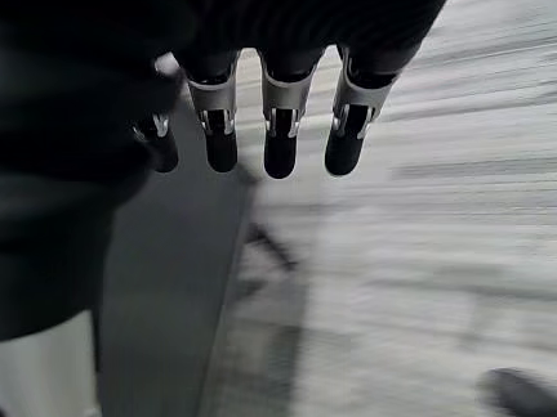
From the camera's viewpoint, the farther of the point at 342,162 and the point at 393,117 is the point at 393,117.
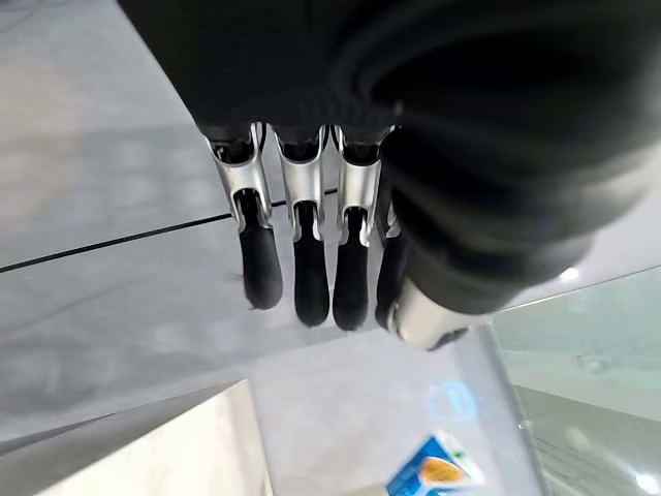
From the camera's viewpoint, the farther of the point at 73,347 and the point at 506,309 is the point at 506,309.
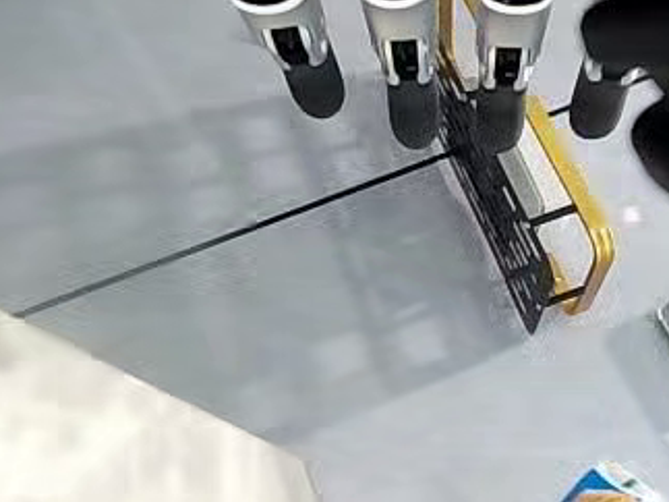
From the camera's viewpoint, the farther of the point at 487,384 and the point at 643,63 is the point at 487,384.
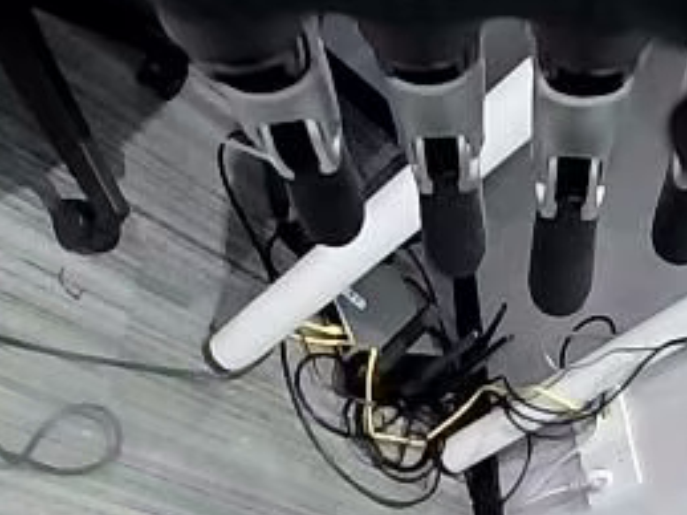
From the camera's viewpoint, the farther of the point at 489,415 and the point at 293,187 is the point at 489,415.
